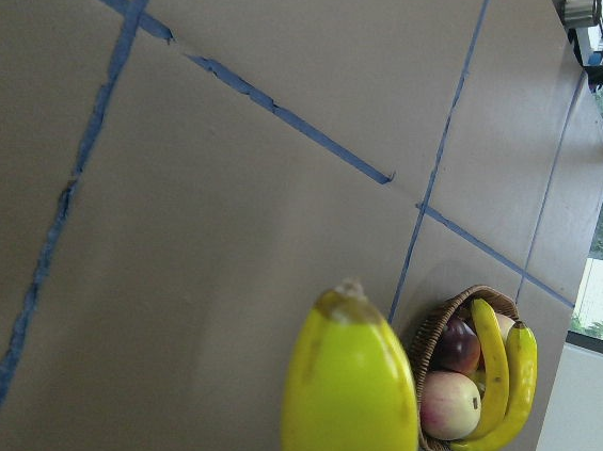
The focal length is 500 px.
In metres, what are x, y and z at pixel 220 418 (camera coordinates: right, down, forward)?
(-0.068, 0.161, 0.414)

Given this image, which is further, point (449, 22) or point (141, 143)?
point (449, 22)

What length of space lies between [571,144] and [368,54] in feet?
2.200

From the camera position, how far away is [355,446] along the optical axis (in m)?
0.135

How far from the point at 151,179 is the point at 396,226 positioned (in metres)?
0.308

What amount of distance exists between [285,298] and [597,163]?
97.9cm

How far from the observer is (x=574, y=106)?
0.937m

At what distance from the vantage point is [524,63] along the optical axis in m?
0.733

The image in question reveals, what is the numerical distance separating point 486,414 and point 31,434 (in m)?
0.534

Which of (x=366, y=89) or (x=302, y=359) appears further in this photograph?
(x=366, y=89)

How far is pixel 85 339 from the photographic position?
0.319 metres

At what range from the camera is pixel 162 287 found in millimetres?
353

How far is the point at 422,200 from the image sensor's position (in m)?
0.589

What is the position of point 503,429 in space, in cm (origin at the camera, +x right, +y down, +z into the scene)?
(26.3, 26.6, 64.4)

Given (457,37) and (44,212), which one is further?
(457,37)

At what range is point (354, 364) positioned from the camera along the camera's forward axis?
144mm

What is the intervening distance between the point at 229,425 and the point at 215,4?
0.334 metres

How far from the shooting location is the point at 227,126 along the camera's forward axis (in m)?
0.370

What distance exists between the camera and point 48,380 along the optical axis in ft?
1.002

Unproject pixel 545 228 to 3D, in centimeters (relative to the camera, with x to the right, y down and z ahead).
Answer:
(46.2, 0.6, 93.3)

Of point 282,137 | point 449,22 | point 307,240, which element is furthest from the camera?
point 449,22

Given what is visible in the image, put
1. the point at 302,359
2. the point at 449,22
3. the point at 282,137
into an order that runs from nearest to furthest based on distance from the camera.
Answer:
the point at 302,359 → the point at 282,137 → the point at 449,22

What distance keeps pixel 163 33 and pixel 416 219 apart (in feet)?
1.201
